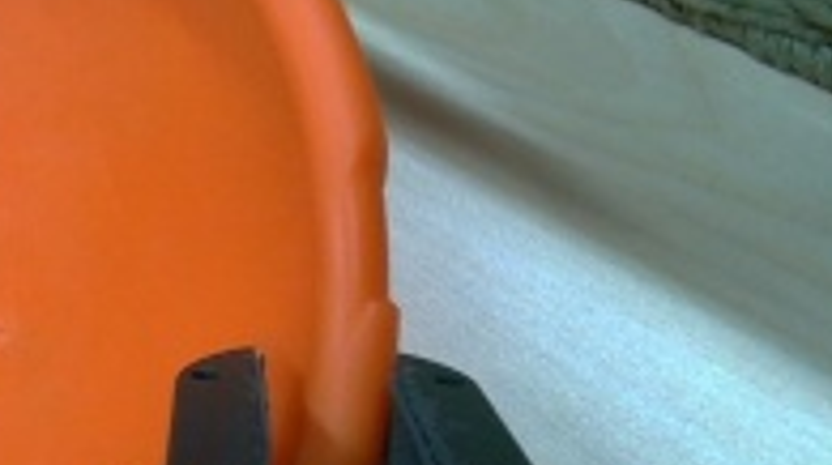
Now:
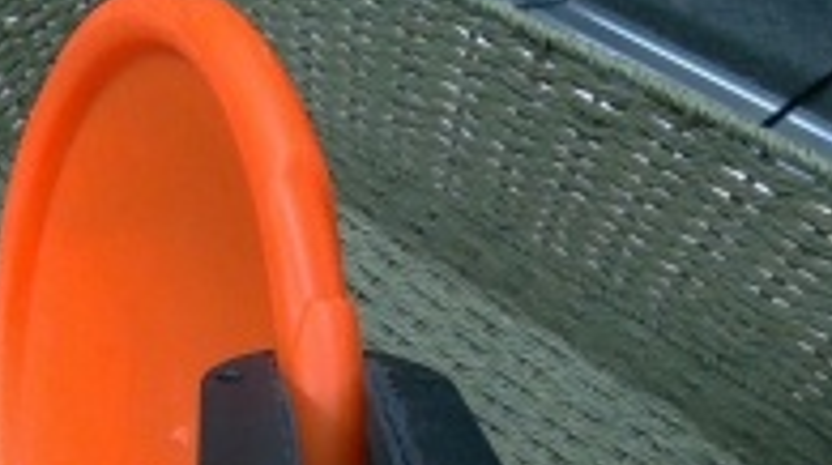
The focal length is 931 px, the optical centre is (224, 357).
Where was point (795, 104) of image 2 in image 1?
out of view
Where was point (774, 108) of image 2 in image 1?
out of view
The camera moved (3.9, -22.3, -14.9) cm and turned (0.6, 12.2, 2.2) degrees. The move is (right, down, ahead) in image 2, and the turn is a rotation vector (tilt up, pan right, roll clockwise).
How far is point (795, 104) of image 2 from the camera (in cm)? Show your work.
Same point in image 1: out of view, so can't triangulate
Estimated depth ≈ 128.1 cm
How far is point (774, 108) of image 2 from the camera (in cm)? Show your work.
Same point in image 1: out of view, so can't triangulate
Estimated depth ≈ 130.3 cm
